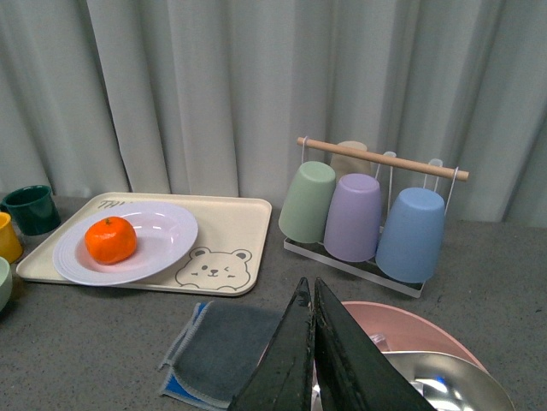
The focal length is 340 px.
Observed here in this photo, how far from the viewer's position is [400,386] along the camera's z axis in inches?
2.45

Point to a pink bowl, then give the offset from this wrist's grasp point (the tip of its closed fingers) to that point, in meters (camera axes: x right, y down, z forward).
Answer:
(402,330), offset (0.120, 0.097, 0.237)

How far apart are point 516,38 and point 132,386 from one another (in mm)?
731

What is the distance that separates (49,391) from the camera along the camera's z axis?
14.65 inches

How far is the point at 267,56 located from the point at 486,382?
0.518 meters

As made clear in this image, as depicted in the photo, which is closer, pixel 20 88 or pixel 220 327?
pixel 220 327

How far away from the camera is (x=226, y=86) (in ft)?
1.949

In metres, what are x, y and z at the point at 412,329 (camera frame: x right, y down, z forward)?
(0.135, 0.116, 0.329)

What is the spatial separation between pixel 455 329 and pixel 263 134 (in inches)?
17.25

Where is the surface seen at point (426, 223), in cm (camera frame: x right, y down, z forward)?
(17.8, 1.7, 39.8)

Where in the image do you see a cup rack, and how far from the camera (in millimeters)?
(382, 157), 495 millimeters

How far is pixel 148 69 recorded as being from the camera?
608 millimetres

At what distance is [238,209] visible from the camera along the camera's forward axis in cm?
70.1

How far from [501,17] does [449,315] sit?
18.40 inches

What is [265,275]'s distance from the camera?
1.749 feet

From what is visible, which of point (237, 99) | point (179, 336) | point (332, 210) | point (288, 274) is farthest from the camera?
point (237, 99)

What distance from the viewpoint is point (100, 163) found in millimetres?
704

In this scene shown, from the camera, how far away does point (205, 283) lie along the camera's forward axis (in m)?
0.514

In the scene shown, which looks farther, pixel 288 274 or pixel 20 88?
pixel 20 88
